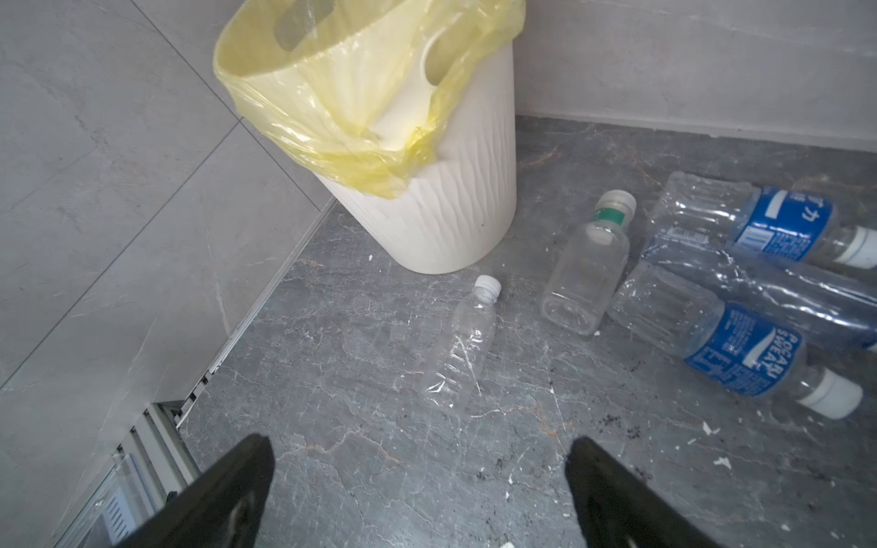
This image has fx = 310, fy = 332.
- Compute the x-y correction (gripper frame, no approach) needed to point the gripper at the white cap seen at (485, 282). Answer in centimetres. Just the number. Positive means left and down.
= (-8.5, 9.1)
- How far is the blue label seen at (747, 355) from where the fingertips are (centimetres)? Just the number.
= 29.6
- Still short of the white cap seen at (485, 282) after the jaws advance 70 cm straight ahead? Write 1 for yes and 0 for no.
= 0
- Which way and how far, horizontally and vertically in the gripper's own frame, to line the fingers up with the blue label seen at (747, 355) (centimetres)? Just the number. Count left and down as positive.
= (-25.9, 7.3)
